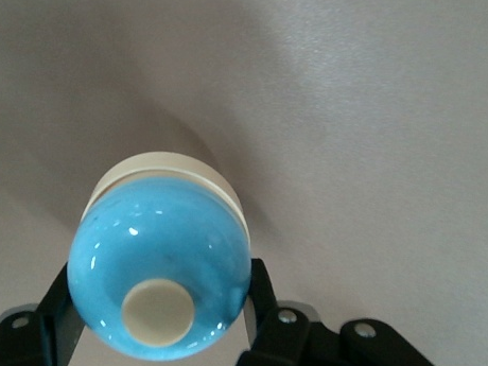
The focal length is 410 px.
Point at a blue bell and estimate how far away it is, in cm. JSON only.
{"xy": [161, 284], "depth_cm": 11.1}
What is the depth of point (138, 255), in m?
0.113
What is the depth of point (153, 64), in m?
0.170
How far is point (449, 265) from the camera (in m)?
0.186
